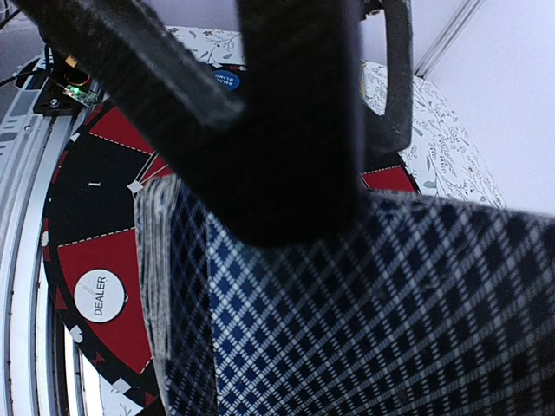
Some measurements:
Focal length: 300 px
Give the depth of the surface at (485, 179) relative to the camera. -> 51.4 centimeters.
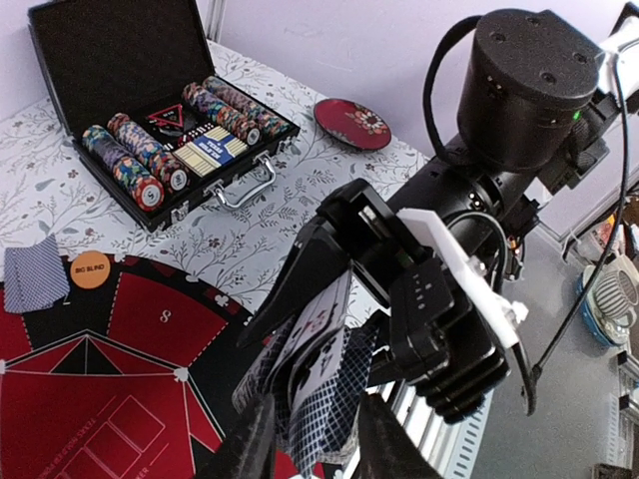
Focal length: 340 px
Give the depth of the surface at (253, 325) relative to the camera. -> 16.8 centimeters.
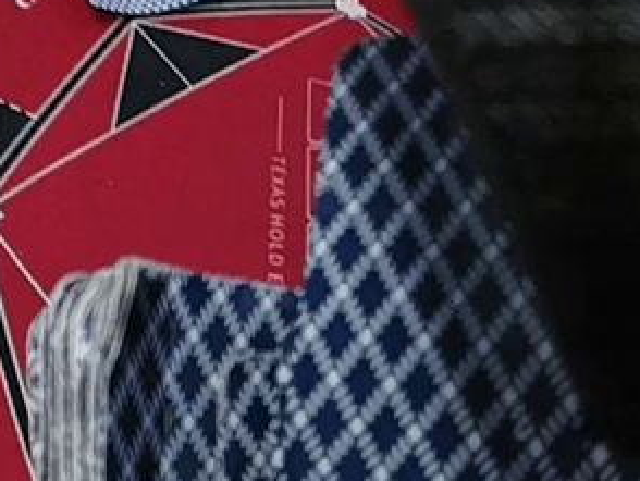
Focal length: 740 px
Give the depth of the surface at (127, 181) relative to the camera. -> 26.8 centimeters.
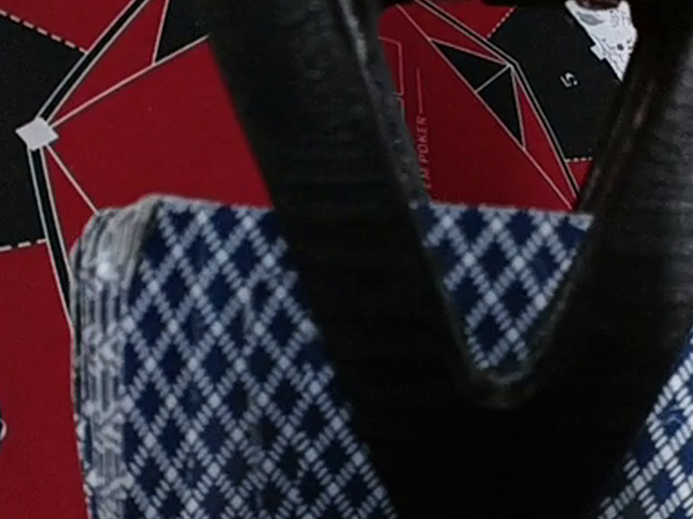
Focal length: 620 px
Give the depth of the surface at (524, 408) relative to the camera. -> 4.5 centimeters.
